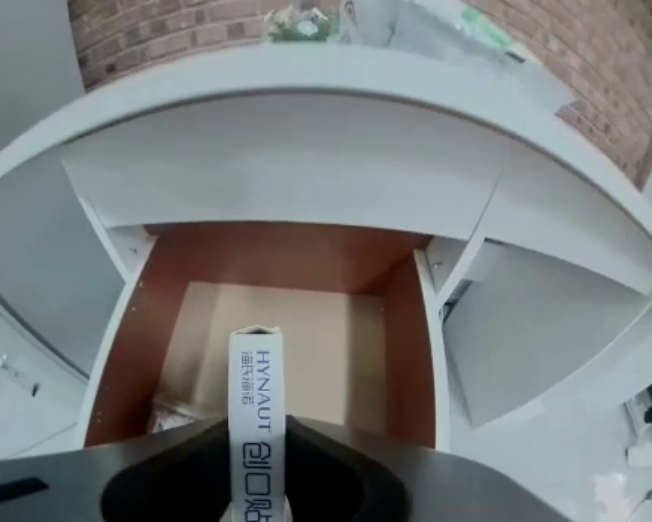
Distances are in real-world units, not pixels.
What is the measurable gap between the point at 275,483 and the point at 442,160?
0.183 meters

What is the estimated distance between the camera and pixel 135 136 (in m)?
0.097

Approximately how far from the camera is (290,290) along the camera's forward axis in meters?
0.282

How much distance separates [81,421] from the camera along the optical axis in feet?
0.276

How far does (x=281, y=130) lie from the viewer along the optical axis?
10.9cm

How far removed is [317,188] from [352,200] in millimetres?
22

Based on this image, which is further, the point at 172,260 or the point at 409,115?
the point at 172,260

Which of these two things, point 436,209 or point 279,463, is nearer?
point 279,463

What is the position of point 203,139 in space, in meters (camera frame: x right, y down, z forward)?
(-0.062, -0.069, 0.106)

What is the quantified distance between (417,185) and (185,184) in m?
0.138

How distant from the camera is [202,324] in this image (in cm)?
24.7

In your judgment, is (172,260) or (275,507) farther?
(172,260)

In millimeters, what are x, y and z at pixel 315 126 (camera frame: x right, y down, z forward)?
(-3, -67, 108)

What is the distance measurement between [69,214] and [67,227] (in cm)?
3.5

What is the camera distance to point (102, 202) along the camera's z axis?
121mm

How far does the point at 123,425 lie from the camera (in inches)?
4.80

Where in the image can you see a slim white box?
[257,370]

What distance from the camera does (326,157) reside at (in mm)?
120
